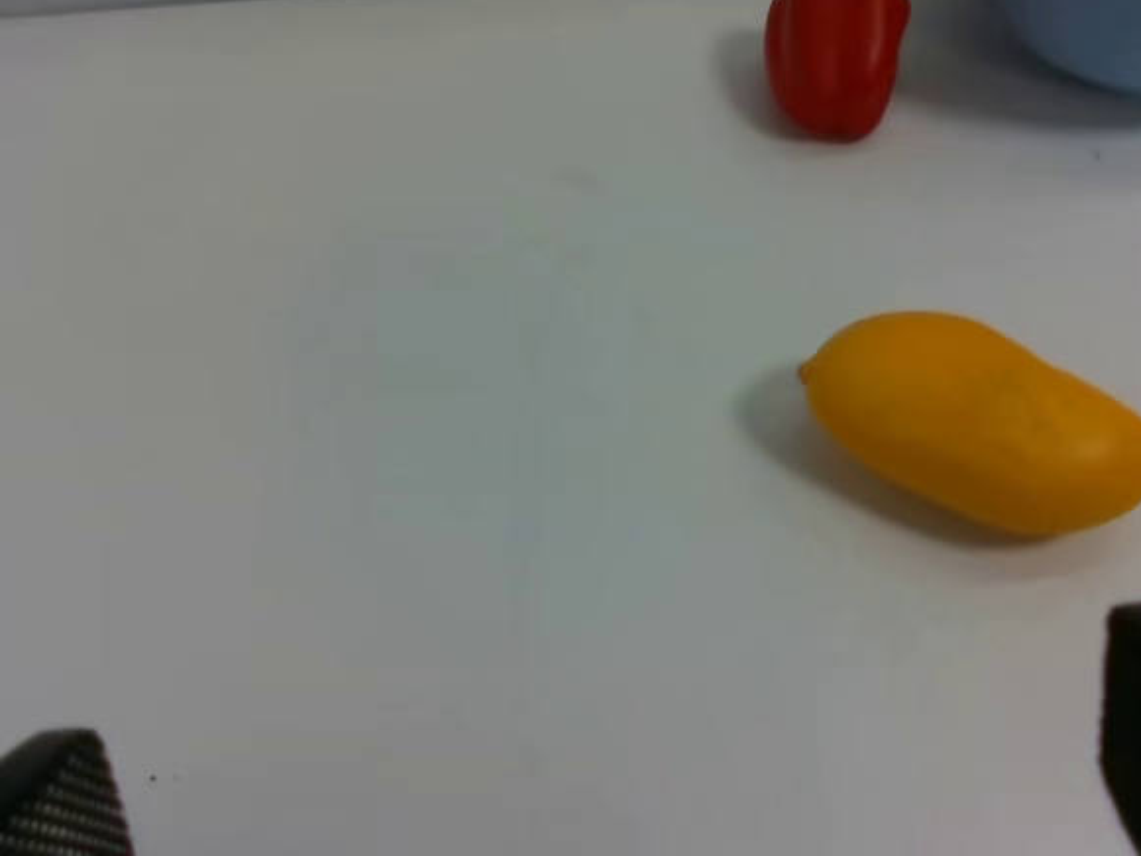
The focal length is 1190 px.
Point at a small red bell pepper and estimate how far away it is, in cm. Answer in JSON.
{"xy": [839, 12], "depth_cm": 53.6}
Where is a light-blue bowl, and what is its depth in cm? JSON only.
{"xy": [1136, 2], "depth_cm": 50.0}
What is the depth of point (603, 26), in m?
0.632
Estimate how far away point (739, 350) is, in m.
0.474
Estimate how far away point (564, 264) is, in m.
0.507
